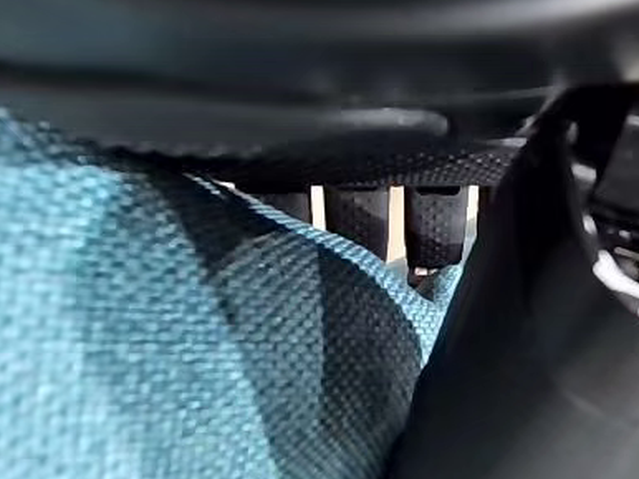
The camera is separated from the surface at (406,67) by 0.05 m.
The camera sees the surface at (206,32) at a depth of 0.06 m.
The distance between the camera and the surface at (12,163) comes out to 0.07 m.
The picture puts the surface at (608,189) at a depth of 0.06 m.
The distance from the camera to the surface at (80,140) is 0.08 m.
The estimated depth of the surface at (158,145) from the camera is 0.08 m.
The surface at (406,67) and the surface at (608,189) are 0.03 m apart.
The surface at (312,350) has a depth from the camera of 0.08 m.
